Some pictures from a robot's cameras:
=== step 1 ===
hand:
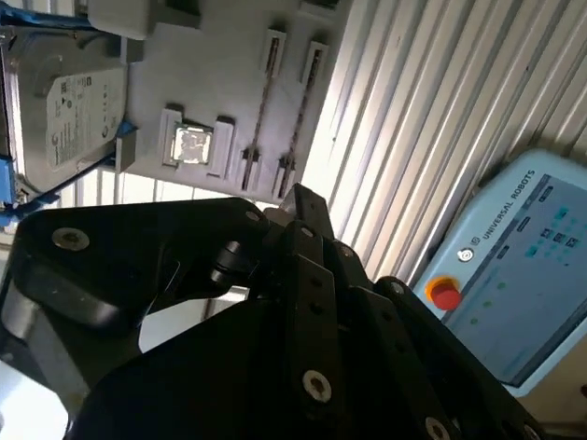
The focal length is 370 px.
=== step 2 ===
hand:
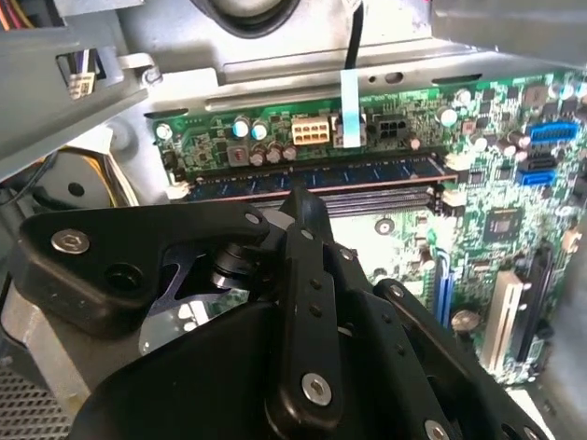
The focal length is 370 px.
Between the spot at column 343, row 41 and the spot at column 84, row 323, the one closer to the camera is the spot at column 84, row 323.
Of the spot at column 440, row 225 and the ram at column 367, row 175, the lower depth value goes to the ram at column 367, row 175.
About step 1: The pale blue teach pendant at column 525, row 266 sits 0.401 metres from the camera.
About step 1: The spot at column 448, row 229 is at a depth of 0.412 metres.
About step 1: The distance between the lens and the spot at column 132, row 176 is 0.370 metres.
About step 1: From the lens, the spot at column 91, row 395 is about 0.053 metres away.
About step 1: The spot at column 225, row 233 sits 0.102 metres from the camera.
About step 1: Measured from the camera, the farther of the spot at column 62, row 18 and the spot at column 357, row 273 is the spot at column 62, row 18.
